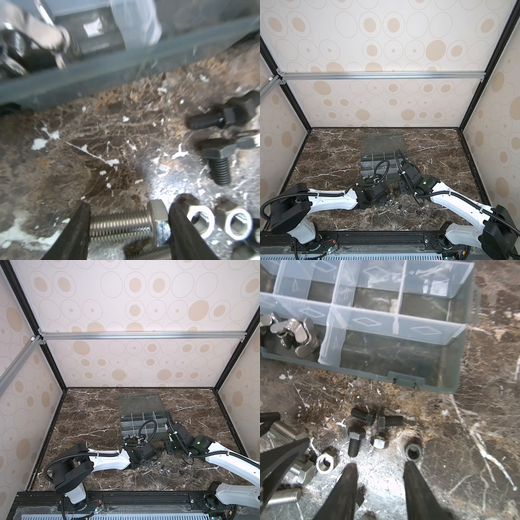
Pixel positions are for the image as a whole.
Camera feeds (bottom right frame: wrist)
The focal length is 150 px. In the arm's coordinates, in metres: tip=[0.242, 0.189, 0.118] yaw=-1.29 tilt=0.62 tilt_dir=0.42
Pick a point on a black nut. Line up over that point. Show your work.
Black nut: at (413, 452)
Where the gripper would land: (389, 437)
Error right in the picture ~ 0.032 m
Error up in the picture ~ -0.015 m
Picture right, in the arm's axes = (cos(yaw), sin(yaw)) = (cos(-1.29), sin(-1.29)) = (0.277, -0.961)
Picture up, in the arm's axes = (-sin(yaw), cos(yaw)) = (0.961, 0.277)
Move = error right * picture right + error up * picture up = 0.032 * (0.277, -0.961) + (-0.015) * (0.961, 0.277) = (-0.006, -0.035) m
New position = tip + move = (0.242, 0.189) + (-0.006, -0.035) = (0.236, 0.154) m
Distance to move = sqrt((-0.006)**2 + (-0.035)**2) = 0.036 m
Lined up already (within 0.02 m)? 0.036 >= 0.02, so no
